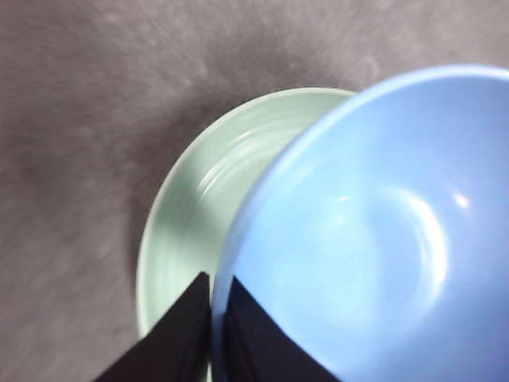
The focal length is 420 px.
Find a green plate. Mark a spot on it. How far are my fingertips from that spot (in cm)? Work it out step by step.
Where the fingertips would meet: pixel (219, 284), depth: about 12.3 cm
Green plate: pixel (206, 185), depth: about 22.5 cm
Forward = object depth - fingertip depth = 22.5 - 12.3 = 10.2 cm
Right of the fingertips: about -0.6 cm
Down from the fingertips: about -2.8 cm
Distance = sqrt(forward^2 + right^2 + down^2) = sqrt(10.2^2 + (-0.6)^2 + (-2.8)^2) = 10.6 cm
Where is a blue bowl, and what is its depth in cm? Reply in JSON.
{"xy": [369, 242], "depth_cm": 15.4}
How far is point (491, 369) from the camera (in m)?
0.146
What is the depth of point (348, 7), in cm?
27.6
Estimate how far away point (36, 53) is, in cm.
22.6
